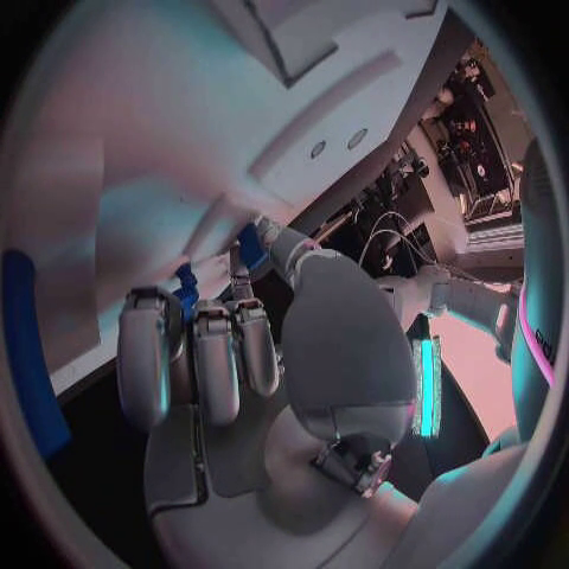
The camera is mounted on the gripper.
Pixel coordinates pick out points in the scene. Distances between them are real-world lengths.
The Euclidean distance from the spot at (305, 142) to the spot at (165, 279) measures 0.113 meters.
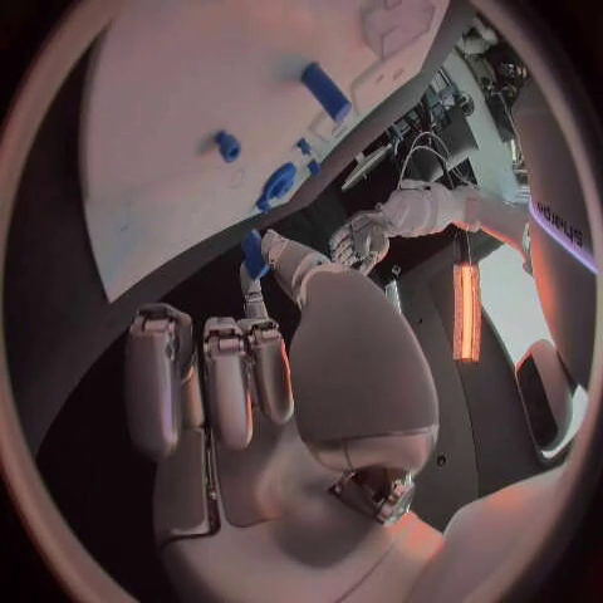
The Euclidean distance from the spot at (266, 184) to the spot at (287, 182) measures 0.032 meters.
